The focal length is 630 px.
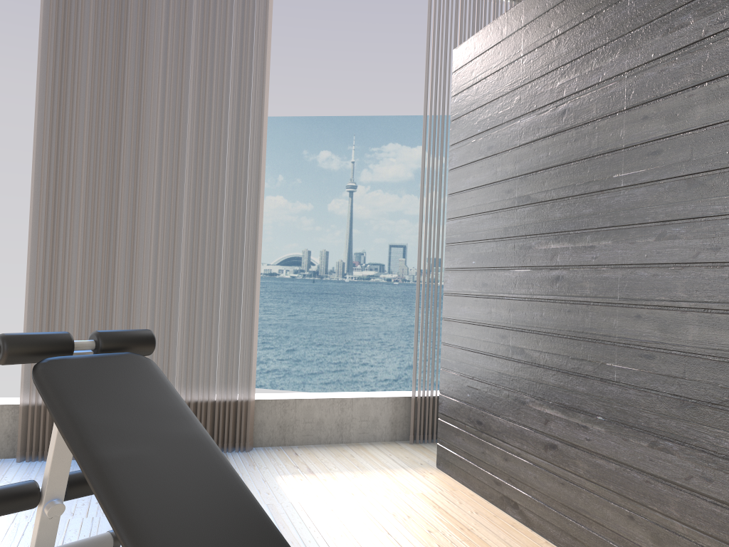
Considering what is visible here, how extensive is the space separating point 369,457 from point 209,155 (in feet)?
5.90

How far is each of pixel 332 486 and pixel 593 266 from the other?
152 centimetres

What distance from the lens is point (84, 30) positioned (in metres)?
3.11

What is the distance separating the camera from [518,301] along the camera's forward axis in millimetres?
2582

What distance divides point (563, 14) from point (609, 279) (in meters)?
1.04

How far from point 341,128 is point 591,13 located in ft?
105

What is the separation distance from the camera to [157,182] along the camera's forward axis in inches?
127

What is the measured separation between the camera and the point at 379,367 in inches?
1291

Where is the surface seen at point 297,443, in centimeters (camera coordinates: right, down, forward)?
(-37, 95, 353)

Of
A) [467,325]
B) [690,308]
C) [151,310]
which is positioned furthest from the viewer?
[151,310]

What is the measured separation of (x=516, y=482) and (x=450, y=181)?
148 centimetres

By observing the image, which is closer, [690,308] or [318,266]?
[690,308]

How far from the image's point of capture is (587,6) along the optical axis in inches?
88.7

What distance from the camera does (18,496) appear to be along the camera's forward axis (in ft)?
5.88

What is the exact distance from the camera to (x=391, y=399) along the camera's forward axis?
12.2 ft

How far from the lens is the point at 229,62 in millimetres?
3360

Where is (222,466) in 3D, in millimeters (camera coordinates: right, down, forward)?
(-356, 484, 1581)

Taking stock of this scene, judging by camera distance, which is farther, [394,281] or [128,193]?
[394,281]

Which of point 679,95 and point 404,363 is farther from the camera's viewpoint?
point 404,363

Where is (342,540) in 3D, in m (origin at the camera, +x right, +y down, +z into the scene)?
(-0.08, 0.95, 2.25)

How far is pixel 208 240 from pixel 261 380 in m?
31.6

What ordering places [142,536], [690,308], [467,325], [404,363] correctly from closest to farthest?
[142,536]
[690,308]
[467,325]
[404,363]

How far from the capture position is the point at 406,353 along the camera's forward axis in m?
32.5
